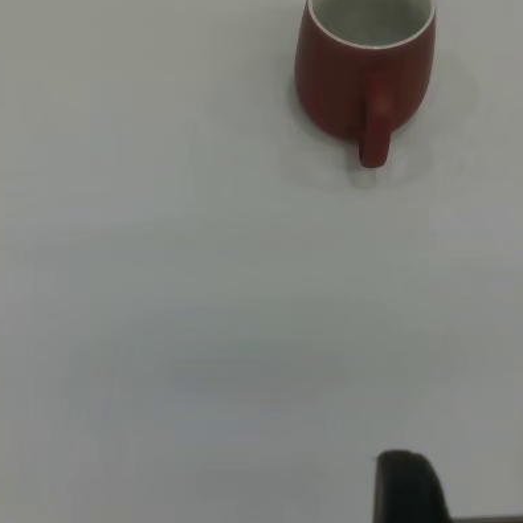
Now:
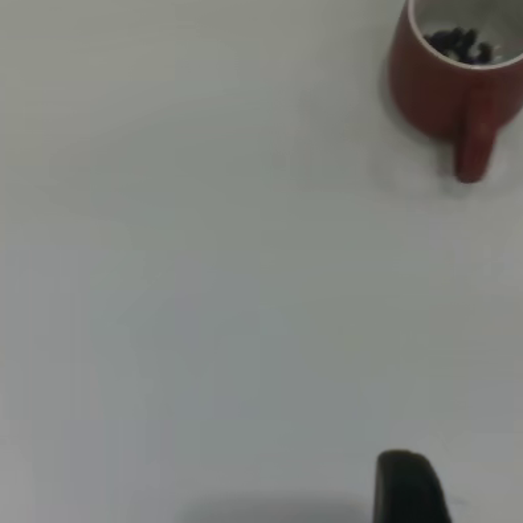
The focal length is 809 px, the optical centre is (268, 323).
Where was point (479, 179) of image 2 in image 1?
[382, 165]
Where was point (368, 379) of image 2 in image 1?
[285, 348]
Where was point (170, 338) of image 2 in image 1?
[83, 316]
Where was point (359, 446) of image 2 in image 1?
[277, 412]
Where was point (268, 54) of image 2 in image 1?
[183, 71]
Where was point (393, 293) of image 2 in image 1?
[307, 270]
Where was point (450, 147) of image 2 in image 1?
[355, 145]
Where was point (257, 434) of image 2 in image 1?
[172, 405]
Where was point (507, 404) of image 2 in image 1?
[422, 367]
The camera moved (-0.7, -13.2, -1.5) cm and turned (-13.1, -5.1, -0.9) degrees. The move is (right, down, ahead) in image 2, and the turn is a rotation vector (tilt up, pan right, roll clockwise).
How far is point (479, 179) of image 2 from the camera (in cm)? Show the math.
Same point in image 1: (382, 165)
Lens distortion: small
Without the rotation = (382, 165) rotated by (13.1, 5.1, 0.9) degrees = (473, -42)
Parallax in y = -42 - 179 = -221 px
Pixels from centre = -42 - 323 = -365 px
Depth = (focal length * move down - pixels from centre * move ahead) / parallax = (809 * (-13.2) - (-365) * (-1.5)) / (-221) = (-10678.8 - 547.5) / (-221) = -11226.3 / (-221) = 50.8 cm
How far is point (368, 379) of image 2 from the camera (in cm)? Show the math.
Same point in image 1: (285, 348)
Lens distortion: small
Without the rotation = (285, 348) rotated by (13.1, 5.1, 0.9) degrees = (360, 161)
Parallax in y = 161 - 379 = -218 px
Pixels from centre = 161 - 323 = -162 px
Depth = (focal length * move down - pixels from centre * move ahead) / parallax = (809 * (-13.2) - (-162) * (-1.5)) / (-218) = (-10678.8 - 243) / (-218) = -10921.8 / (-218) = 50.1 cm
